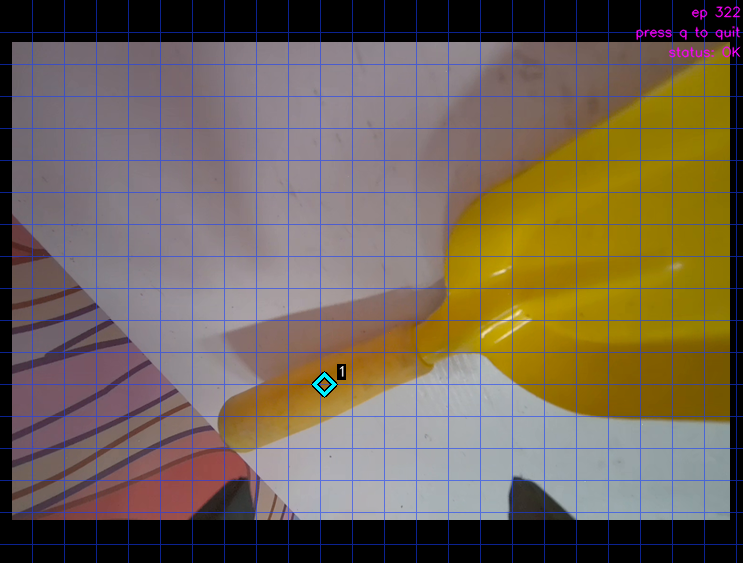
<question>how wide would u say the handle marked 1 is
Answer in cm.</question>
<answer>around 2.2 cm</answer>
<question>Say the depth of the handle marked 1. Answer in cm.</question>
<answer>around 11.8 cm</answer>
